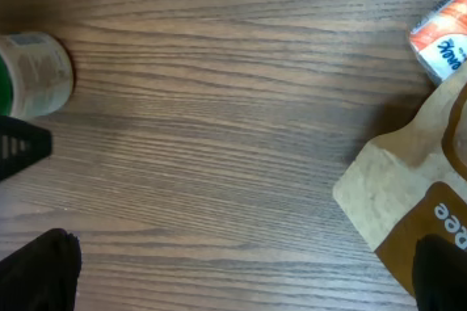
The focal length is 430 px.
Operator: To bring the orange-and-white packet at (455, 28) and the gripper together by moving only the orange-and-white packet at (455, 28), which way should it go in the camera view: right or left?
(a) right
(b) left
Robot: (b)
Operator: Would a small pan to the left move the orange-and-white packet at (455, 28) closer to the edge of the picture?
(a) yes
(b) no
Robot: (a)
